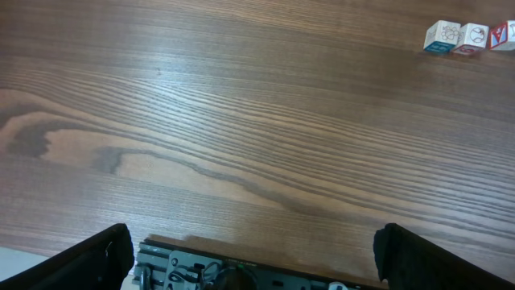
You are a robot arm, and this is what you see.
How far forward of the tool tip is the dog cube located at [442, 35], along the tool axis? A rough figure will do.
=> It's 32 cm.
Can you tell me how I should move the hand, sideways, vertically and forward or back, to get to the J-printed end cube located at [472, 39]? A rough figure will do.
=> You'd move 29 cm to the right, 5 cm up and 31 cm forward.
Tell me which way, left or right, the TCP should go for the dog cube located at [442, 35].
=> Right!
vertical offset, wrist-cam image, gripper line to the dog cube located at [442, 35]
A rough figure will do.
=> Estimate: 5 cm up.
